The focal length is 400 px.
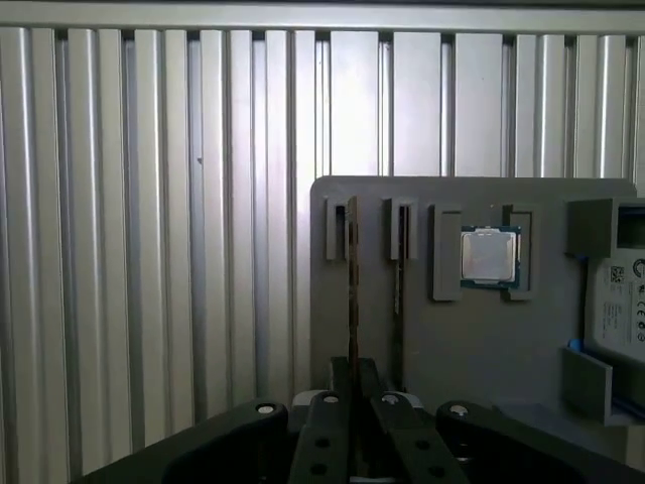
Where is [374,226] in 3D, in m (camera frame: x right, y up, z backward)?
(0.031, 0.012, -0.240)

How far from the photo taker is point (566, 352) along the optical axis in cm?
24.5

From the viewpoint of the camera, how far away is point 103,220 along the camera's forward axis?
24.2 cm

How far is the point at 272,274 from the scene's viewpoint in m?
0.247

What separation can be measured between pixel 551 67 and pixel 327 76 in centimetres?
14.2

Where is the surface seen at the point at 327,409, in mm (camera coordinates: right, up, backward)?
(1, -45, -110)

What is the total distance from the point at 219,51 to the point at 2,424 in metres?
0.264

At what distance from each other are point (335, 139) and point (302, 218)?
5.2cm

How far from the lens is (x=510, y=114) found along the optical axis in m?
0.250

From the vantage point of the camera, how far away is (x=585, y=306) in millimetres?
248

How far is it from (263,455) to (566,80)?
0.908 ft

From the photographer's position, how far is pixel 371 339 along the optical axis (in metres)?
0.243

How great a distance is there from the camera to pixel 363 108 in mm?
245

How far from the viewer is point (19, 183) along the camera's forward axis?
0.239 m

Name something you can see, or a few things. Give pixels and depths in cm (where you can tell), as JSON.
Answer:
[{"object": "gray holder", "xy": [474, 343], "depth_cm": 24.7}, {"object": "ram", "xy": [351, 271]}]
